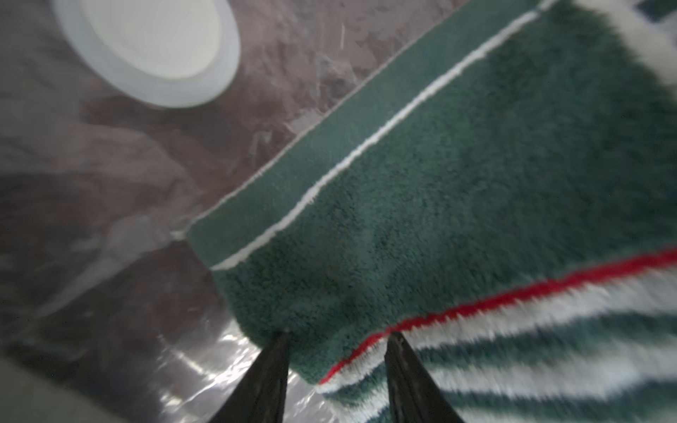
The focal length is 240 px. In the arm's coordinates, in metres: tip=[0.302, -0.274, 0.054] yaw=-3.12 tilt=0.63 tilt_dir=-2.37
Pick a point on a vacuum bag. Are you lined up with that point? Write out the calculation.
Vacuum bag: at (110, 205)
Spot straight below the gripper: (302, 303)
Gap right in the picture ~ -0.078 m
Gap up in the picture ~ 0.053 m
Picture right, in the arm's axes = (cos(yaw), sin(yaw)) = (cos(-3.12), sin(-3.12)) = (-1.000, -0.022)
Picture up, in the arm's axes = (-sin(yaw), cos(yaw)) = (0.022, -1.000)
Move = gap right * picture right + gap up * picture up = -0.078 * (-1.000, -0.022) + 0.053 * (0.022, -1.000) = (0.079, -0.051) m
New position = tip + move = (0.302, -0.274) + (0.079, -0.051) = (0.381, -0.325) m
Length of the move = sqrt(0.079**2 + (-0.051)**2) = 0.094 m
Lined up (within 0.02 m)? 0.094 >= 0.02, so no
